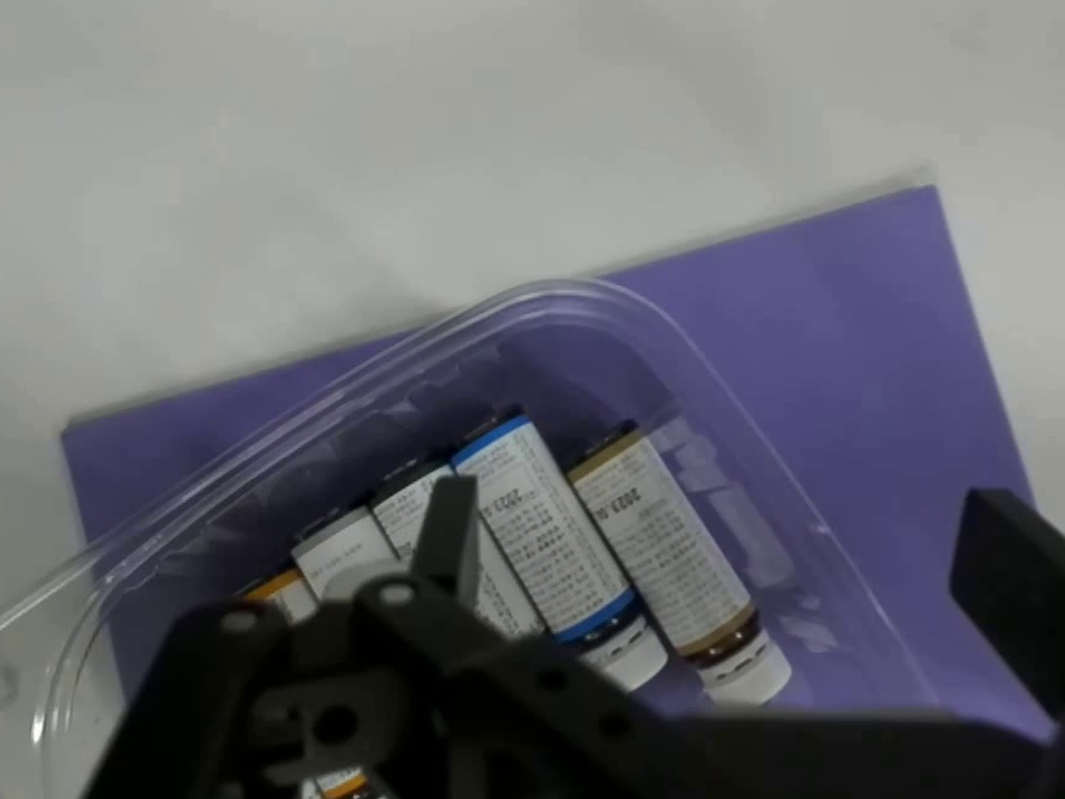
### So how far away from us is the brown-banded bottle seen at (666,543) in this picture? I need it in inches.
About 9 inches.

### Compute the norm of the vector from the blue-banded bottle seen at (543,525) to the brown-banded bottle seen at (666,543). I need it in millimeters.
Somewhere around 31 millimeters.

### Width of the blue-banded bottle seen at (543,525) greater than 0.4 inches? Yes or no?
yes

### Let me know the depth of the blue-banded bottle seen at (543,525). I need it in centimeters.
I'd say 23 centimeters.

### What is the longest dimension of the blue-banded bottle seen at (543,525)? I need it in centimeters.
around 7 centimeters

